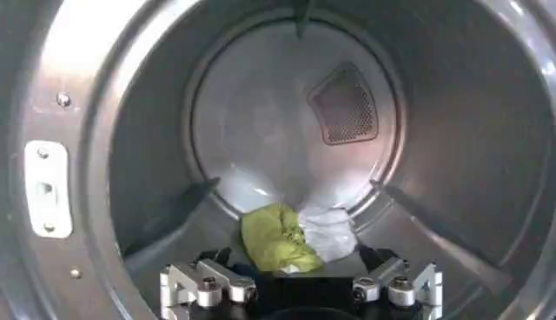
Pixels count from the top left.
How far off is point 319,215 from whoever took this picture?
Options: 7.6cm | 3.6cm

7.6cm

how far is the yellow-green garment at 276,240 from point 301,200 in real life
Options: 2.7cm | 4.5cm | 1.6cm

1.6cm

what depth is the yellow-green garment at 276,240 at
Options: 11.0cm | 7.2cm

7.2cm

